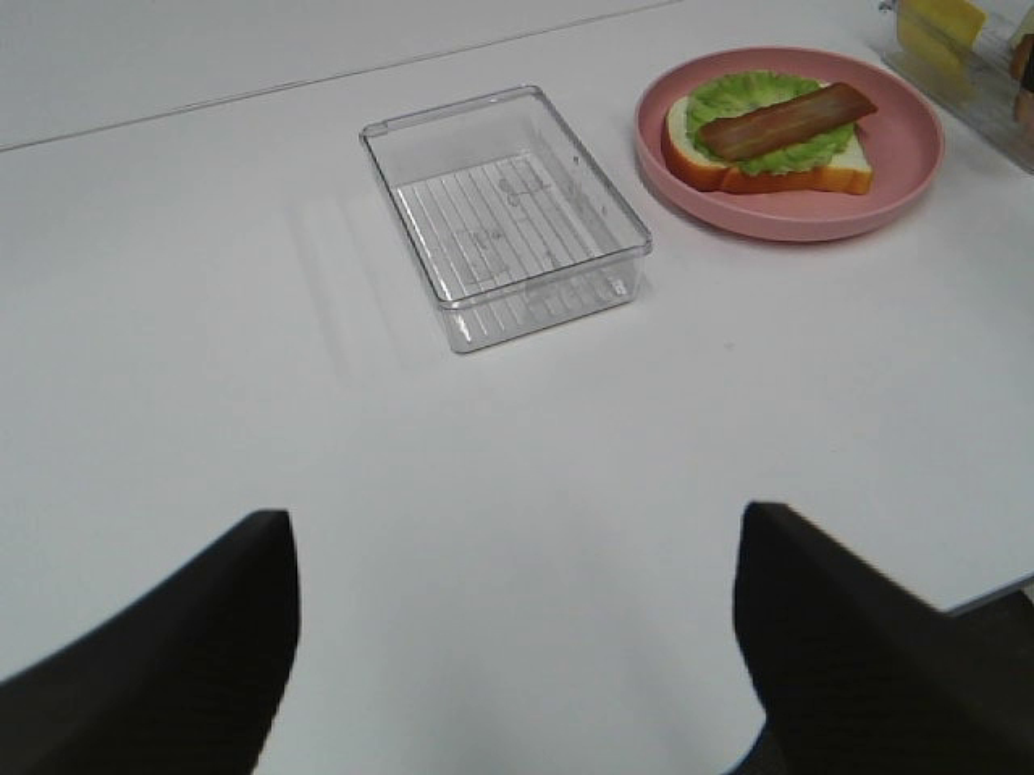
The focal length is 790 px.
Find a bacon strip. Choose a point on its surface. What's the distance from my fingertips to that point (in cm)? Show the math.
Where the fingertips would meet: at (513, 561), depth ~ 12.1 cm
Bacon strip: at (781, 125), depth ~ 55.6 cm
Ahead = object depth - fingertip depth = 55.6 - 12.1 = 43.5 cm
Right of the fingertips ~ 18.5 cm
Down from the fingertips ~ -18.9 cm
Distance = sqrt(ahead**2 + right**2 + down**2) = sqrt(43.5**2 + 18.5**2 + (-18.9)**2) = 50.9 cm
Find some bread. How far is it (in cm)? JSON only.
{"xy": [849, 170], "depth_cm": 53.8}
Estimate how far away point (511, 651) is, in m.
0.357
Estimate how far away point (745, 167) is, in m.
0.544
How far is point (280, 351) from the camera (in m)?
0.482
